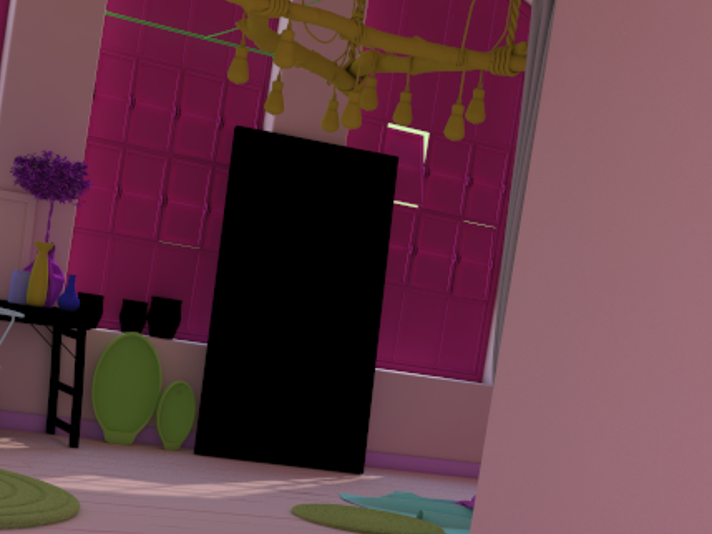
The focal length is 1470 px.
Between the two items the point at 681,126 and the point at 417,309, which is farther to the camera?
the point at 417,309

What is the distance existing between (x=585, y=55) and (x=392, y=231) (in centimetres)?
530

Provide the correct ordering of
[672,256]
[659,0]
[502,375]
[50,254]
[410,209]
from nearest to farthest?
1. [672,256]
2. [659,0]
3. [502,375]
4. [50,254]
5. [410,209]

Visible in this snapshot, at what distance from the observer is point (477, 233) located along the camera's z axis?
11.1 m

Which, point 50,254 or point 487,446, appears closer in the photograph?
point 487,446

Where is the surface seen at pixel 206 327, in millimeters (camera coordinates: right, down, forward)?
(-1025, 424, 10276)

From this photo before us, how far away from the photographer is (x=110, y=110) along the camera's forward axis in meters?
9.95

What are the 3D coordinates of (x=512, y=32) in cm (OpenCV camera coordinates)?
(78, -116, 742)

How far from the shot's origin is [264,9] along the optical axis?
6.86 metres

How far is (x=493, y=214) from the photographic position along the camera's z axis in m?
11.2

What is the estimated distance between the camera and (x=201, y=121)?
402 inches

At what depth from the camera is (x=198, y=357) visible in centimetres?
1003

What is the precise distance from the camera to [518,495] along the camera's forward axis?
550cm

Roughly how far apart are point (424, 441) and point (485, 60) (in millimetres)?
4120

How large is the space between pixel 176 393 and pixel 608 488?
17.1 feet

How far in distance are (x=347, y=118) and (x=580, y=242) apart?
197 cm

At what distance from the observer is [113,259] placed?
1000 cm

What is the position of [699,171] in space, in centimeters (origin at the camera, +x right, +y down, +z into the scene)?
(113, -32, 484)

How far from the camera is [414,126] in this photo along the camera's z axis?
10.9 meters

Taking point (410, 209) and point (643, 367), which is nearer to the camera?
point (643, 367)

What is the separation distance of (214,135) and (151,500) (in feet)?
11.7

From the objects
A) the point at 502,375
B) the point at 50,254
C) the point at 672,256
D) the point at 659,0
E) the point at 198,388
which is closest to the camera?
the point at 672,256

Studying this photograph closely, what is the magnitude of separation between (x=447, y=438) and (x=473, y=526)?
509 cm
